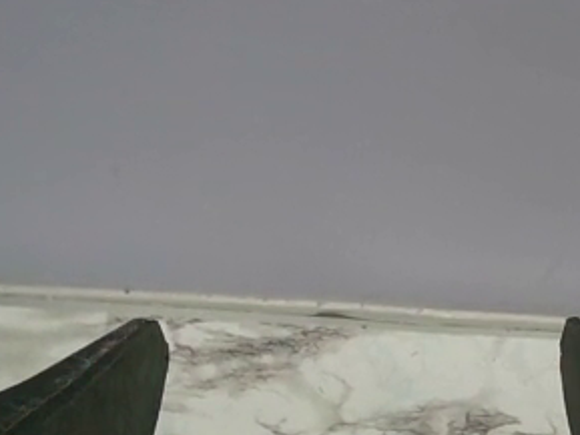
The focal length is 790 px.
point x=175, y=415 depth (from camera) - 0.54 m
measured depth of point x=115, y=203 - 0.53 m
camera-to-point x=300, y=423 distance - 0.53 m
distance camera to point x=181, y=347 - 0.57 m
point x=514, y=219 depth from viewpoint - 0.51 m
